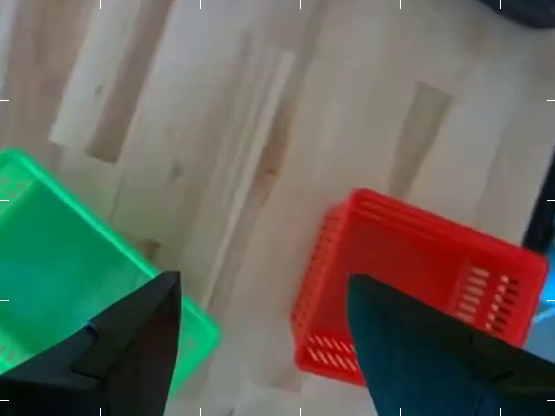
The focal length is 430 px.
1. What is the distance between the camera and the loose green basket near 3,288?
10.1 in
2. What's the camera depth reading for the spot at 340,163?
12.8 in
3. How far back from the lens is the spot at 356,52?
12.7 in
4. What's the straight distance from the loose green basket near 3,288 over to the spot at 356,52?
11.5 in
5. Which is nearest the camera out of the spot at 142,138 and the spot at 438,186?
the spot at 142,138
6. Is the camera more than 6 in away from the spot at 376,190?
yes
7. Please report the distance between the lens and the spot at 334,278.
12.7 in
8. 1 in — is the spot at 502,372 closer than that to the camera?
no
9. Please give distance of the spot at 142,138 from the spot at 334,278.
6.6 in
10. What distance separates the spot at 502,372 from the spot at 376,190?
10.9 in
